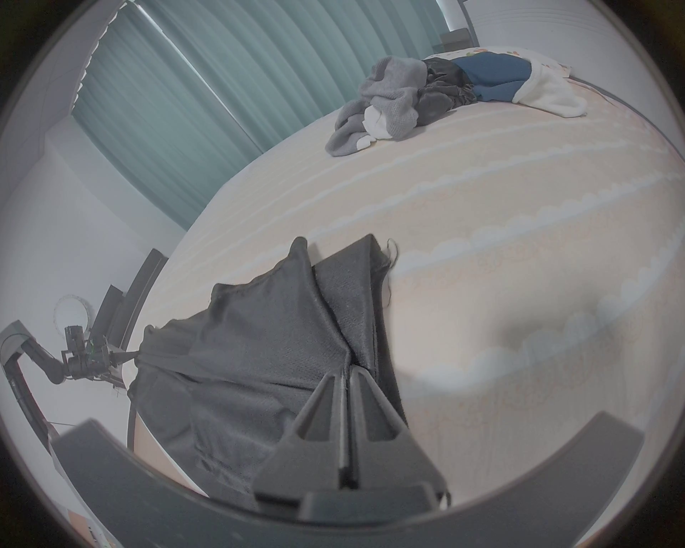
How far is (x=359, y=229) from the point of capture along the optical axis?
0.168 meters

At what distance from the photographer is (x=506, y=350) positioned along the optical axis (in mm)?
70

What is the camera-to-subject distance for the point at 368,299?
4.23 inches

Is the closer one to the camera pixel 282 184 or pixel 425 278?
pixel 425 278

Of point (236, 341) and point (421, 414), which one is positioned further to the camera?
point (236, 341)

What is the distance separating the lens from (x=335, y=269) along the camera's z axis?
0.131 m

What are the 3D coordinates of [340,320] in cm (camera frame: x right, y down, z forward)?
(-0.1, 2.8, 11.1)

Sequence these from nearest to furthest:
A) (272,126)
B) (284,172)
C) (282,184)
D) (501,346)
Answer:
(501,346) → (282,184) → (284,172) → (272,126)

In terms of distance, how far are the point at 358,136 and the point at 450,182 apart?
22.7 centimetres

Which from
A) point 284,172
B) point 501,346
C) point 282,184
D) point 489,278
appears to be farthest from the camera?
point 284,172

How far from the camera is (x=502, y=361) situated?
6.8cm

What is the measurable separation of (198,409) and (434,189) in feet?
0.991

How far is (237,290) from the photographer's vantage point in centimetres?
19.0

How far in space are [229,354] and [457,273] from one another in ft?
0.627

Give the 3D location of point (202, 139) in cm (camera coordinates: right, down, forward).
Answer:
(-122.7, -118.0, 114.5)

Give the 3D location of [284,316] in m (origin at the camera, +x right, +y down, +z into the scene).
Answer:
(-0.044, 0.032, 0.135)

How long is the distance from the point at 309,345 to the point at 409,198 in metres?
0.151

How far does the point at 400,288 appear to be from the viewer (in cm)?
11.8

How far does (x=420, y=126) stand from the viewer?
0.243m

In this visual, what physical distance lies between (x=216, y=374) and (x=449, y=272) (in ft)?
0.687

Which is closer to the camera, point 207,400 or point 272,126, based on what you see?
point 207,400

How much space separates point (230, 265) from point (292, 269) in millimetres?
174

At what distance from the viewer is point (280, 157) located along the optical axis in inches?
23.72
